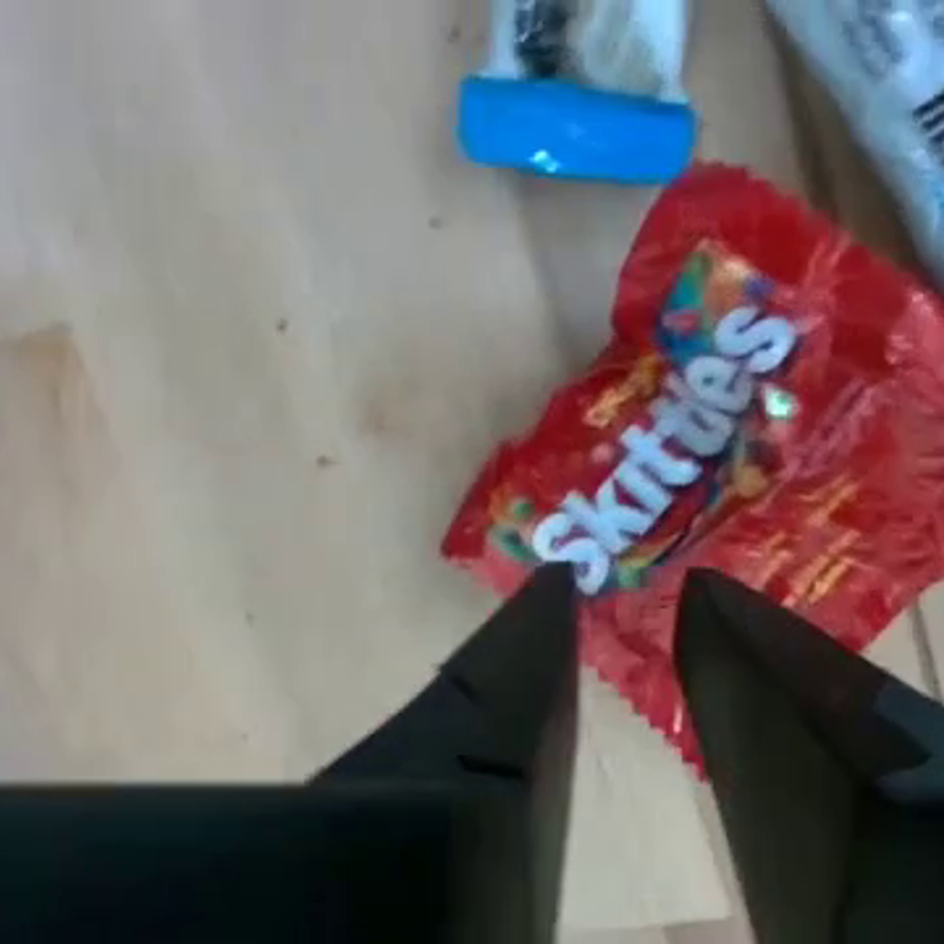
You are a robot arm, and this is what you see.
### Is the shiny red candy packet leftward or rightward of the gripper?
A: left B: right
B

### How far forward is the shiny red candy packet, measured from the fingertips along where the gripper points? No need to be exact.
11 mm.

